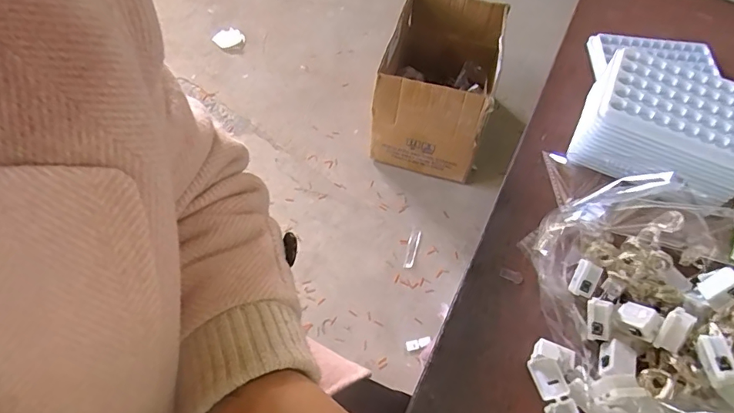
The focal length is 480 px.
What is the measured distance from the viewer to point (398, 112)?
3.728 feet

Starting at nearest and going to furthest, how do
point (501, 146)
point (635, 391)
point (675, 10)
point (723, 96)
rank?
1. point (635, 391)
2. point (723, 96)
3. point (675, 10)
4. point (501, 146)

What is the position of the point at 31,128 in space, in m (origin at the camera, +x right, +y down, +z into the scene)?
(-0.137, -0.032, 0.202)

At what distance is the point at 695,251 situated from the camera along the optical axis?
0.37m

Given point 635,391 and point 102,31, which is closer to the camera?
point 102,31

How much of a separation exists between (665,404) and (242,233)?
0.30 m

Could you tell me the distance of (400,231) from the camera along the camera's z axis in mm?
1195

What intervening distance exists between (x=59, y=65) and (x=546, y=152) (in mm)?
381

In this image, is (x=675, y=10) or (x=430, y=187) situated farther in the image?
(x=430, y=187)

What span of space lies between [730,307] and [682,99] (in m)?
0.18

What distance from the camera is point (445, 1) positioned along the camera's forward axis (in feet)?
4.06

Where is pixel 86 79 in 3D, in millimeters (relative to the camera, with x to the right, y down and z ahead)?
(-118, -54, 206)

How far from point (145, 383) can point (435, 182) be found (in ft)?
3.62

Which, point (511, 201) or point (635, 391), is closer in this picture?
point (635, 391)

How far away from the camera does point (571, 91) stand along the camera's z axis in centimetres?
49.0

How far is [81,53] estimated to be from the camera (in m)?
0.20

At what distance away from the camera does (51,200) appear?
0.660 ft

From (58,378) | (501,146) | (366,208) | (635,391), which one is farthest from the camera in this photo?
(501,146)

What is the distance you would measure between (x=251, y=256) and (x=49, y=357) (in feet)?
0.46

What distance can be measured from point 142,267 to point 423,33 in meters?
1.23

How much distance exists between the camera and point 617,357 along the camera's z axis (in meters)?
0.31

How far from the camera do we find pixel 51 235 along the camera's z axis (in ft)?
0.66

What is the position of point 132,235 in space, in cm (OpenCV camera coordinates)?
(-10.8, 1.3, 22.6)
